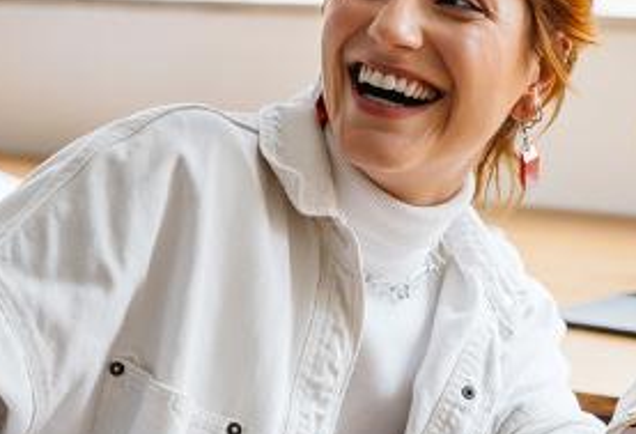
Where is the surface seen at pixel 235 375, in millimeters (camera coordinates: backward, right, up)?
(-1540, -59, -114)

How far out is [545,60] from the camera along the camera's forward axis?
161 centimetres

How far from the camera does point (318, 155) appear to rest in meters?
1.58

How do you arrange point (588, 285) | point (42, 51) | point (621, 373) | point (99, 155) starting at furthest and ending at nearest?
point (42, 51)
point (588, 285)
point (621, 373)
point (99, 155)

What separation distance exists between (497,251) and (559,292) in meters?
0.70

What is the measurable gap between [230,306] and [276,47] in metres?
1.62

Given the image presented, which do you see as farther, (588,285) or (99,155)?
(588,285)

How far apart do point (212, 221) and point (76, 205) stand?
0.10 meters

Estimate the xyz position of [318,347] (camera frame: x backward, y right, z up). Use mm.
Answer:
(-1570, 0, -96)

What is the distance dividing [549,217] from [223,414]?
1.41 meters

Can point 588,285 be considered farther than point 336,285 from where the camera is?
Yes

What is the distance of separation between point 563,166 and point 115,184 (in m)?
1.48

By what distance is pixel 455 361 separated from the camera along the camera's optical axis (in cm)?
162

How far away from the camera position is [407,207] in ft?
5.25

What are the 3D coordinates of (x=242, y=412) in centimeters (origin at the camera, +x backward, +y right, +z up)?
(-154, -5, -14)

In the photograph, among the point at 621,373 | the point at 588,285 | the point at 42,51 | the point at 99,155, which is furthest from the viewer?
the point at 42,51

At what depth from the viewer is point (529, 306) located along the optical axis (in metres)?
1.72

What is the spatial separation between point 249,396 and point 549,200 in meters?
1.45

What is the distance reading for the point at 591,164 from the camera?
9.45 feet

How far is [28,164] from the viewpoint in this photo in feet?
11.0

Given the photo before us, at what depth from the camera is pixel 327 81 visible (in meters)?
1.58

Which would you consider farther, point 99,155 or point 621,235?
point 621,235

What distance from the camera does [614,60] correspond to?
9.31 feet
